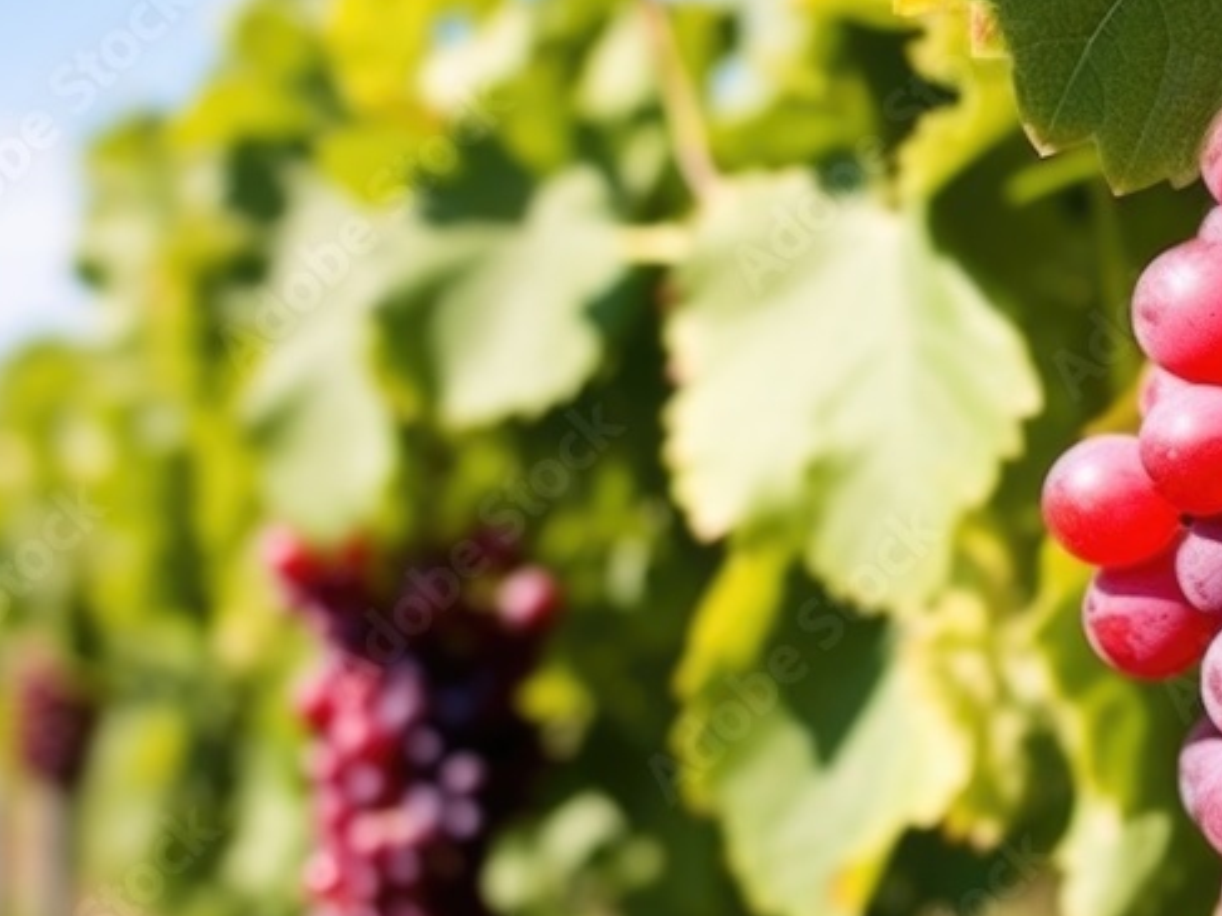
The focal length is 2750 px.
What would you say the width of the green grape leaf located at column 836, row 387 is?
I'd say 3.7 inches.
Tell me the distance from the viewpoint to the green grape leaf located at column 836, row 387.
The camera is 22.8 inches from the green grape leaf located at column 836, row 387.
